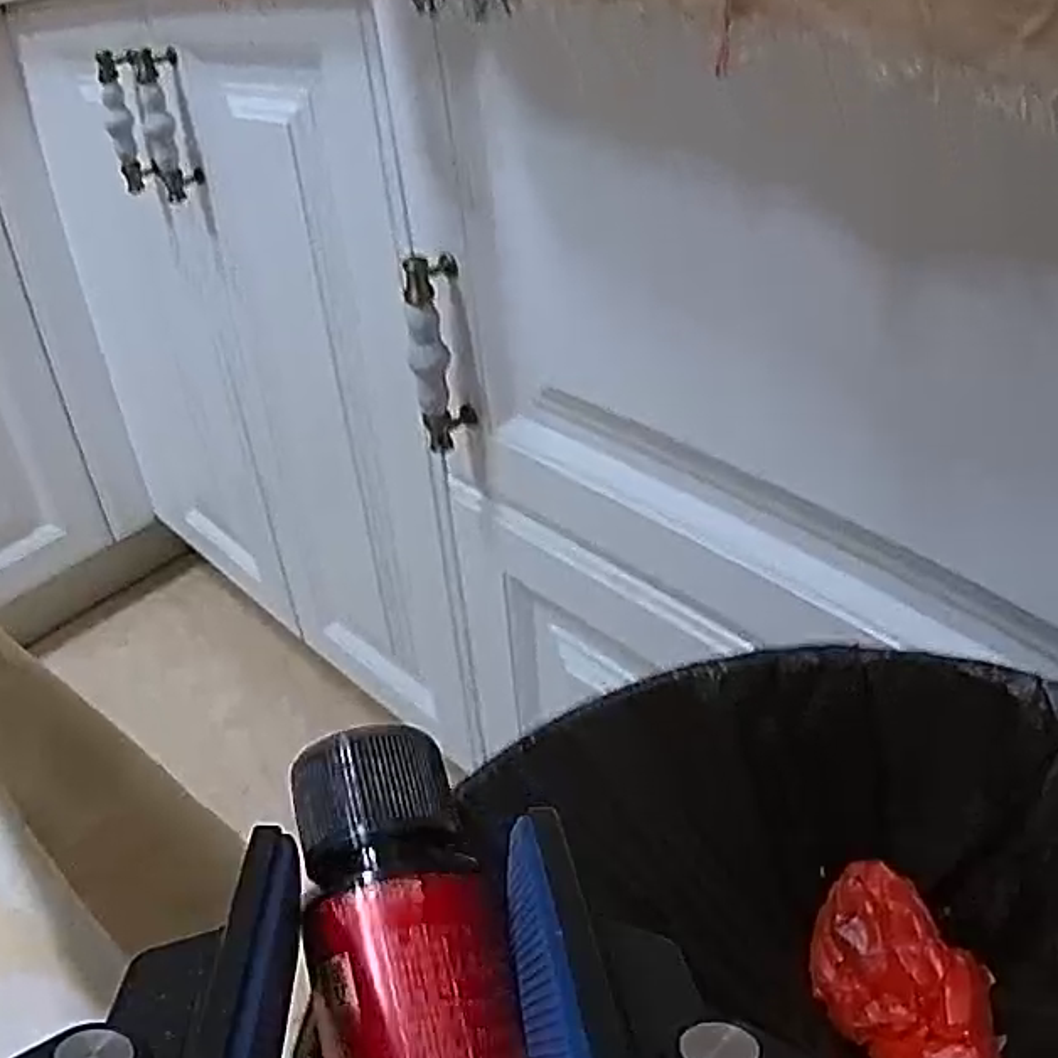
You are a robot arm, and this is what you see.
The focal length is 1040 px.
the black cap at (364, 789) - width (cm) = 1.9
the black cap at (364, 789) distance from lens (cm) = 12.2
